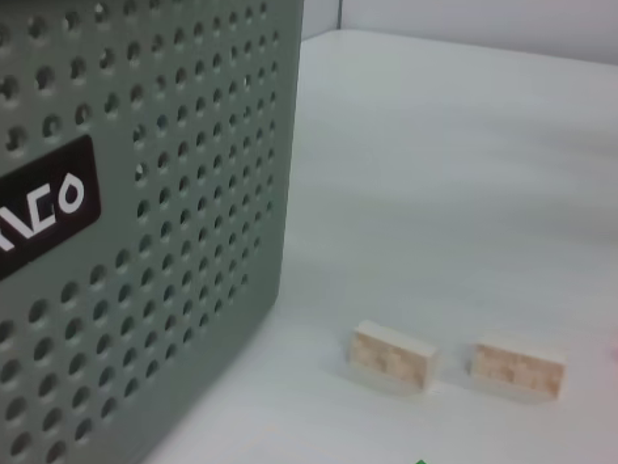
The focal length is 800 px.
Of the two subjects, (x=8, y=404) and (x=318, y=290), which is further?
(x=318, y=290)

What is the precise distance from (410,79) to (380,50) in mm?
104

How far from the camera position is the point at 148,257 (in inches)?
8.39

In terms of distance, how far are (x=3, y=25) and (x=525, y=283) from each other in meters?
0.282

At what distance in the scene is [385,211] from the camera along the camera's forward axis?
1.443 feet

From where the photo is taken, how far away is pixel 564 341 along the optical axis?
1.091 feet

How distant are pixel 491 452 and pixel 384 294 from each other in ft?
0.348

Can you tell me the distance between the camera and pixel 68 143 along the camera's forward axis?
0.570 feet

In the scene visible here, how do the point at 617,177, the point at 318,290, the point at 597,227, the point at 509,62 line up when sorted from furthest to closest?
the point at 509,62, the point at 617,177, the point at 597,227, the point at 318,290

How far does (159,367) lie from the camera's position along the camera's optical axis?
0.760ft

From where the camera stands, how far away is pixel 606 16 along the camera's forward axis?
76.6cm

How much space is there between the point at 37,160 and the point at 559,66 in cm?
66.7

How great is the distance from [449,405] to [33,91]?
189 millimetres

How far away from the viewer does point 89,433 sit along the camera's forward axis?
0.206 metres

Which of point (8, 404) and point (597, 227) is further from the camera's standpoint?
point (597, 227)

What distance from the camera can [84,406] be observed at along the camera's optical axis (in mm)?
201

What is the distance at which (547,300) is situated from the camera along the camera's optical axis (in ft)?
1.185

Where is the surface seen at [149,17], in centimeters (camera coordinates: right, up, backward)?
(-3.8, 5.1, -19.1)

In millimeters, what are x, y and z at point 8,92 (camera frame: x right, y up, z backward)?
(-59, 27, -155)

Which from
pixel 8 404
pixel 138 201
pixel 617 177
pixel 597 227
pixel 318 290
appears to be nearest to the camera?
pixel 8 404

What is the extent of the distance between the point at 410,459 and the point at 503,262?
0.513 feet

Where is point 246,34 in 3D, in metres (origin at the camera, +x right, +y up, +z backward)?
(-0.019, 0.059, -0.240)
